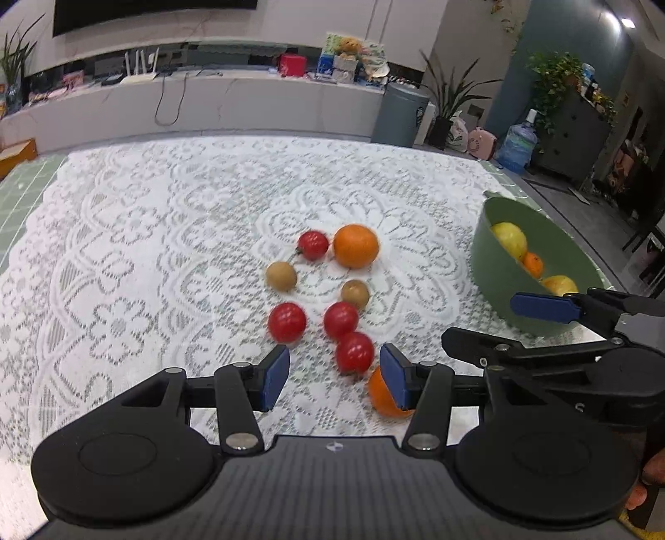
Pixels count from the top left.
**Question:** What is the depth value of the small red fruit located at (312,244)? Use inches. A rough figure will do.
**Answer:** The small red fruit located at (312,244) appears at a camera distance of 12 inches.

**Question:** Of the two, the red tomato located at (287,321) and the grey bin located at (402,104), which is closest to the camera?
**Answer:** Of the two, the red tomato located at (287,321) and the grey bin located at (402,104), the one nearest the camera is the red tomato.

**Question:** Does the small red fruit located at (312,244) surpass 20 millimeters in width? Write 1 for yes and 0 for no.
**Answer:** 1

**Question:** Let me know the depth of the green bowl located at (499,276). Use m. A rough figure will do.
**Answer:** Along the camera's viewing axis, the green bowl located at (499,276) is 0.28 meters out.

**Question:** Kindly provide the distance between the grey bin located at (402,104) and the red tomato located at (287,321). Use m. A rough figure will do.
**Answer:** The distance from the grey bin located at (402,104) to the red tomato located at (287,321) is 1.63 meters.

